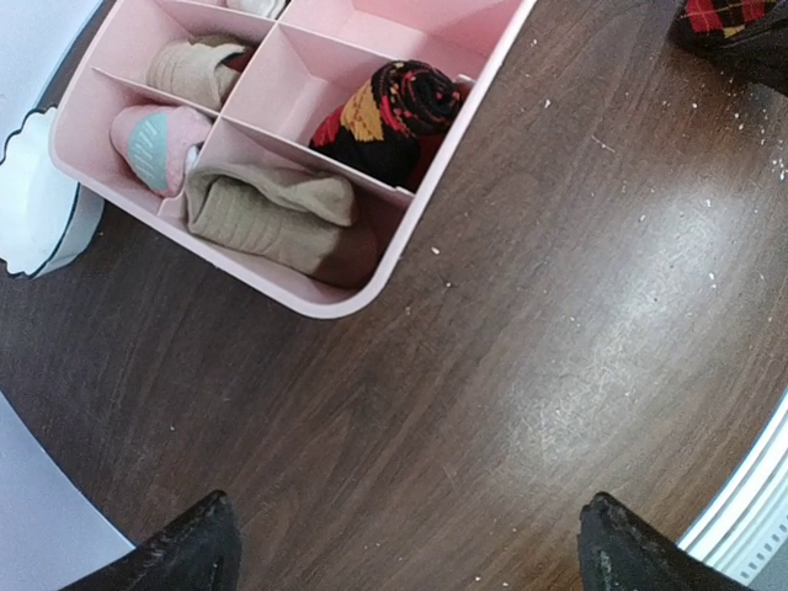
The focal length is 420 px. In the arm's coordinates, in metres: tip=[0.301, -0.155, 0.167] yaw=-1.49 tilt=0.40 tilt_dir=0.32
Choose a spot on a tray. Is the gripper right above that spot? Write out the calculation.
Tray: pixel (315, 54)
Going straight down, the gripper lands at: (435, 385)
Offset right in the image ≈ -0.065 m
Offset up in the image ≈ 0.194 m
Image right, in the arm's axes = (cos(yaw), sin(yaw)) = (cos(-1.49), sin(-1.49)) = (0.081, -0.997)
Image up, in the arm's axes = (-sin(yaw), cos(yaw)) = (0.997, 0.081)
Move = offset right × image right + offset up × image up = -0.065 × (0.081, -0.997) + 0.194 × (0.997, 0.081) = (0.188, 0.081) m
Target = tip + move = (0.301, -0.155) + (0.188, 0.081) = (0.489, -0.074) m
Length of the move = √(0.188² + 0.081²) = 0.205 m
Lined up (within 0.02 m)? 0.205 ≥ 0.02, so no
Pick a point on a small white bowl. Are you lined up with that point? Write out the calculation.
Small white bowl: pixel (51, 218)
Going straight down, the gripper lands at: (435, 385)
Offset right in the image ≈ -0.325 m
Offset up in the image ≈ 0.125 m
Image right, in the arm's axes = (cos(yaw), sin(yaw)) = (cos(-1.49), sin(-1.49)) = (0.081, -0.997)
Image up, in the arm's axes = (-sin(yaw), cos(yaw)) = (0.997, 0.081)
Move = offset right × image right + offset up × image up = -0.325 × (0.081, -0.997) + 0.125 × (0.997, 0.081) = (0.098, 0.334) m
Target = tip + move = (0.301, -0.155) + (0.098, 0.334) = (0.399, 0.179) m
Length of the move = √(0.098² + 0.334²) = 0.348 m
Lined up (within 0.02 m)? 0.348 ≥ 0.02, so no
